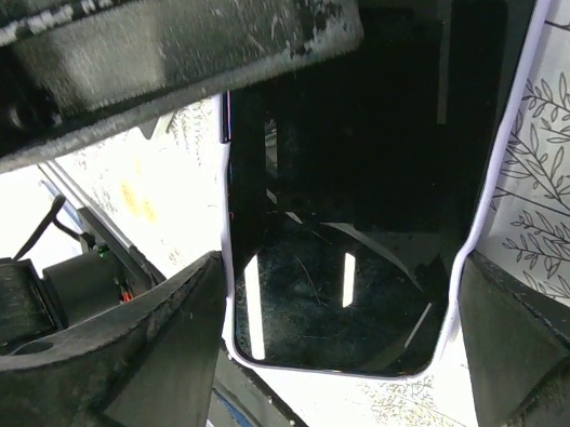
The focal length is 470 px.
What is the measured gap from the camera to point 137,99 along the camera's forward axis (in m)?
0.103

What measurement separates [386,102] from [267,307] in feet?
0.245

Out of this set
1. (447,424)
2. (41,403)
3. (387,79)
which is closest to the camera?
(41,403)

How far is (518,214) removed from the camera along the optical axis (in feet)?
0.410

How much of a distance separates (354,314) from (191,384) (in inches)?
2.16

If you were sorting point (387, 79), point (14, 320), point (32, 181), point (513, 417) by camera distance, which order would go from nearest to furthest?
point (513, 417)
point (387, 79)
point (14, 320)
point (32, 181)

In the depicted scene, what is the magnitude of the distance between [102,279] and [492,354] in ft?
1.421

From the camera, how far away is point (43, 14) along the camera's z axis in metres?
0.094

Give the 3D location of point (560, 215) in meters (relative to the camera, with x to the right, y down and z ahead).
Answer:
(0.073, 0.001, 0.115)

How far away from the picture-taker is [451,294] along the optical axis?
0.453 feet

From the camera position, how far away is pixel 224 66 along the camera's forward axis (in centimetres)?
10.0

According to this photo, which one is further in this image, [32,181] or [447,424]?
[32,181]

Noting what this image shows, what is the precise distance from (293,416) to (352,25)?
0.266m

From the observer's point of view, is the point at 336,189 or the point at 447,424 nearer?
the point at 336,189

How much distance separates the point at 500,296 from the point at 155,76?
89mm

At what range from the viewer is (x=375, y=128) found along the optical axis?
4.78 inches

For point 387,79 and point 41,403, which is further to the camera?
point 387,79

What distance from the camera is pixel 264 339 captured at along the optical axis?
0.517 feet

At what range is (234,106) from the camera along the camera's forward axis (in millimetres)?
126

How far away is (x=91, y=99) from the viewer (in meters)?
0.105

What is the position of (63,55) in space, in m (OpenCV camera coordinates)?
(-0.045, -0.032, 0.101)

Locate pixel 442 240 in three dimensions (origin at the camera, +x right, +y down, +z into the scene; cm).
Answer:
(4.6, 0.8, 13.1)
